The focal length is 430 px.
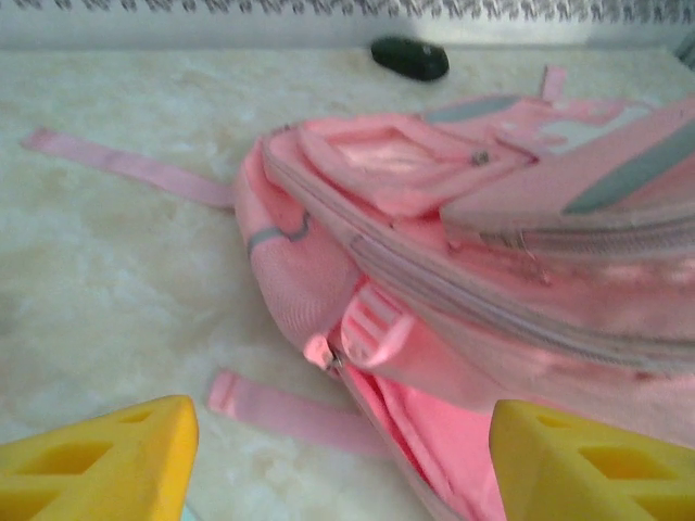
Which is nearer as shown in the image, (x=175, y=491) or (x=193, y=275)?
(x=175, y=491)

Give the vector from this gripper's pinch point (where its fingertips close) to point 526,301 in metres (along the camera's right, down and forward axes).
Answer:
(0.070, -0.020, 0.069)

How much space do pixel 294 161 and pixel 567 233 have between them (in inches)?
7.65

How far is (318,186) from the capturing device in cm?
26.6

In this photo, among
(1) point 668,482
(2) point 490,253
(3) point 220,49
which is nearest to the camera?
(1) point 668,482

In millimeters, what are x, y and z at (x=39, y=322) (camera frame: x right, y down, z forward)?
(-200, 39, 281)

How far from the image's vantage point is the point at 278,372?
0.288 meters

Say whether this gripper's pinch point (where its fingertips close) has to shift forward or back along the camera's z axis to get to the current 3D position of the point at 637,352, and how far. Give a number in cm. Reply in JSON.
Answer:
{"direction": "forward", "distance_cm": 3.8}

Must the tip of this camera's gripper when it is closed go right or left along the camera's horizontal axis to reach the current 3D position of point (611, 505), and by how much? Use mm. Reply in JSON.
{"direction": "right", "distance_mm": 35}

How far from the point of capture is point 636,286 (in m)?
0.138

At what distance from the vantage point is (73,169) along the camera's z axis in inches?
14.06

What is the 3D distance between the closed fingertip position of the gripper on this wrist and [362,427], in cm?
19.5

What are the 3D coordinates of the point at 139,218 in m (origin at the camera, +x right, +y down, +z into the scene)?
(-0.160, -0.036, 0.340)

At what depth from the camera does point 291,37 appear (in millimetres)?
508

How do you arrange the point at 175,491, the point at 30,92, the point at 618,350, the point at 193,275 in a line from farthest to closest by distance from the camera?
the point at 30,92 → the point at 193,275 → the point at 618,350 → the point at 175,491

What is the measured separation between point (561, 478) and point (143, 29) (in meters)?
0.543

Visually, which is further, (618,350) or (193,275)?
(193,275)

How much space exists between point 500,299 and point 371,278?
0.218 feet

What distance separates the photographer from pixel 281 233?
277 millimetres

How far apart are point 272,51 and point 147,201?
261mm

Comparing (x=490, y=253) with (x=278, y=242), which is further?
(x=278, y=242)

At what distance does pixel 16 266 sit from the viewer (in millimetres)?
301

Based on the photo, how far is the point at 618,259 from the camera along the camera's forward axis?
0.450 feet

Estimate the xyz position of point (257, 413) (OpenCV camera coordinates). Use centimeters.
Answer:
(-5.2, 9.4, 27.0)

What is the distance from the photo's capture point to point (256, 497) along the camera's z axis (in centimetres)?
24.5

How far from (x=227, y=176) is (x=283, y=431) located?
22.4 cm

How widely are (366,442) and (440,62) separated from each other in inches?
17.09
